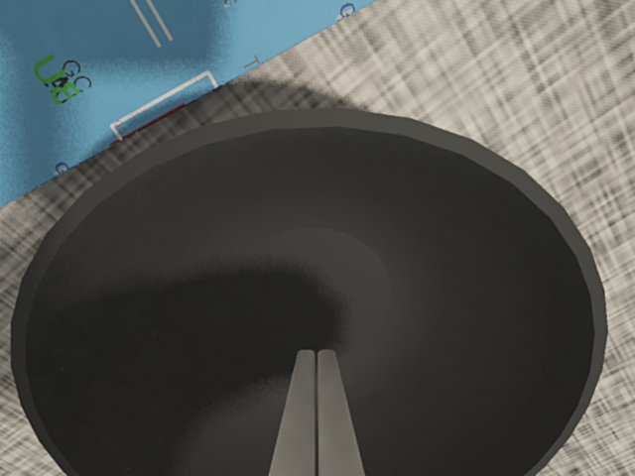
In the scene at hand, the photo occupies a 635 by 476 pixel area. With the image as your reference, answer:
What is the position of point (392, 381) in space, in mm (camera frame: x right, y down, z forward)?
(28, 53, 141)

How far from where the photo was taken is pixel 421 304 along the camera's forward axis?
0.436 feet

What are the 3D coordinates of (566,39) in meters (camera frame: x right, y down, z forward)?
(0.068, -0.055, 0.105)

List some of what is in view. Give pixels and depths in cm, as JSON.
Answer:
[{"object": "bowl", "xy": [315, 261], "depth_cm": 12.6}]

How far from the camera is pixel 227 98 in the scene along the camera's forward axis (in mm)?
108

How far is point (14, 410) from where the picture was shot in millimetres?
153

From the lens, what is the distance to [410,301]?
0.13 m

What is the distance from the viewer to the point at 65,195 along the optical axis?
11.7 centimetres

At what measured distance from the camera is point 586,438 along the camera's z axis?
0.18m

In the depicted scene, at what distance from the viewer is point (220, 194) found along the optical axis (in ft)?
0.33

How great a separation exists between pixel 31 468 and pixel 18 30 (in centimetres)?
17.9

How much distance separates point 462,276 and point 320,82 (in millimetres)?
71

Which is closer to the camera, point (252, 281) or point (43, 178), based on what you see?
point (43, 178)

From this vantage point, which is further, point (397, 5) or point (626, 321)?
point (626, 321)

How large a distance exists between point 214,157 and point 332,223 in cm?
5.1

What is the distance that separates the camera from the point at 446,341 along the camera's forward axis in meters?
0.13

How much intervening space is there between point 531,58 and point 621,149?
0.04m

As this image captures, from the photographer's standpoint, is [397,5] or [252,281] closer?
[397,5]
